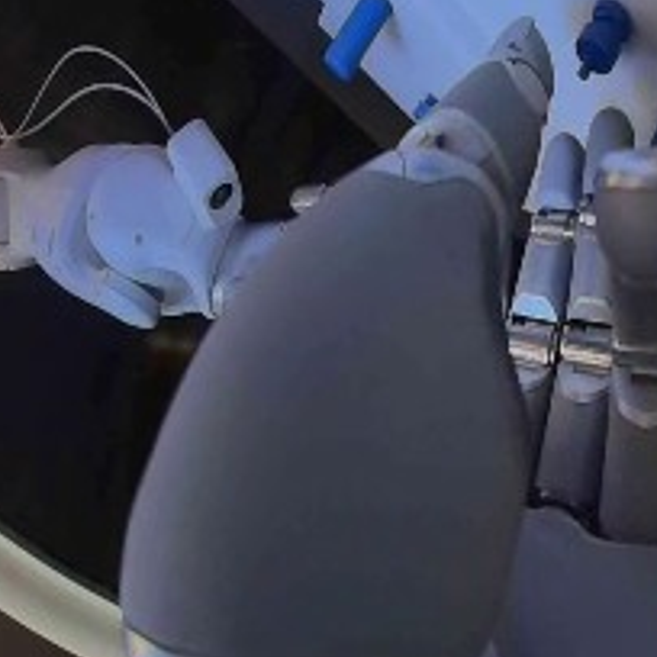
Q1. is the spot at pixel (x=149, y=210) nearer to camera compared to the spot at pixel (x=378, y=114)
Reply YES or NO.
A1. YES

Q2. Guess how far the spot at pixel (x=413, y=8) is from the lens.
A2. approx. 16.5cm

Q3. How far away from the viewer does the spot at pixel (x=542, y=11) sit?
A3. approx. 11.5cm

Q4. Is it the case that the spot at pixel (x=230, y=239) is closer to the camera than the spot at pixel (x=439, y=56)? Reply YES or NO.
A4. NO

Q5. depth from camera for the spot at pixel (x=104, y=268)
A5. approx. 33.6cm

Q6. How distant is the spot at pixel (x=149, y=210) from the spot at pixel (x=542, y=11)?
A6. approx. 27.5cm

